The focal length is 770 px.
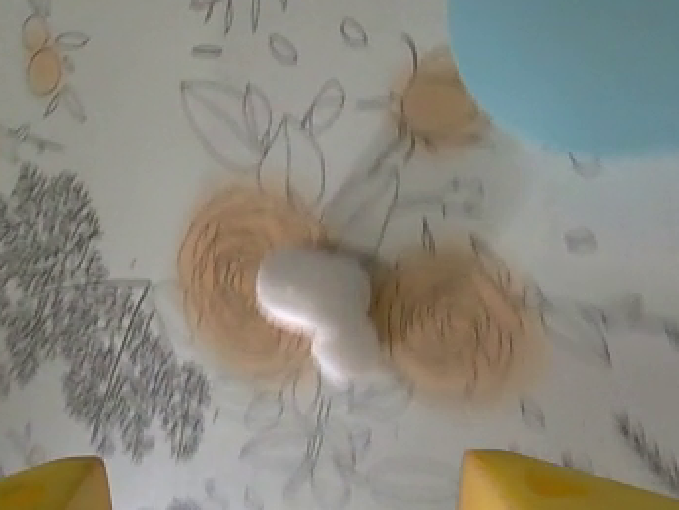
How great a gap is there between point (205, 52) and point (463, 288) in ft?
0.233

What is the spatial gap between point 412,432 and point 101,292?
8.3 cm

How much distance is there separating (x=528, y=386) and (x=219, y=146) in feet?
0.247

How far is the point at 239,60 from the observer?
0.151 metres

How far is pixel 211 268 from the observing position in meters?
0.162

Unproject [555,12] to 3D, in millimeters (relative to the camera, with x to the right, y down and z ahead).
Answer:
(27, -30, 95)

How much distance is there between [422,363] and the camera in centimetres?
14.1

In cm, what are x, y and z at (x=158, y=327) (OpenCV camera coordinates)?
(-4.1, 1.6, 17.3)

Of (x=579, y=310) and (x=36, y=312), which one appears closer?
(x=579, y=310)

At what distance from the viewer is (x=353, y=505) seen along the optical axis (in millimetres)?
153

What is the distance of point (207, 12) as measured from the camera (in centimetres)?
15.3

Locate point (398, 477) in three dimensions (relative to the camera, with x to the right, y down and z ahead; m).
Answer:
(0.011, 0.041, 0.147)

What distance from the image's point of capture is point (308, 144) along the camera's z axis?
14.6 cm

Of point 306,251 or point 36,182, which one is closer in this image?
point 306,251

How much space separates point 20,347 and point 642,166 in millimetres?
159

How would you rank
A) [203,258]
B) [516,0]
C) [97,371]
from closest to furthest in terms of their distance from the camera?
[516,0] → [203,258] → [97,371]

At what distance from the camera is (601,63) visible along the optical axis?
9.4 cm

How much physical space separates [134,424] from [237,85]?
0.277 feet

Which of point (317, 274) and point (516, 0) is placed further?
point (317, 274)

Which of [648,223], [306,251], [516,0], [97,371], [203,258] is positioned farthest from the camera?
[97,371]

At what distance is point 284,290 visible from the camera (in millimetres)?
137

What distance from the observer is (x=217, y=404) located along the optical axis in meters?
0.167

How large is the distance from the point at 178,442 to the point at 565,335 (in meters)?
0.092
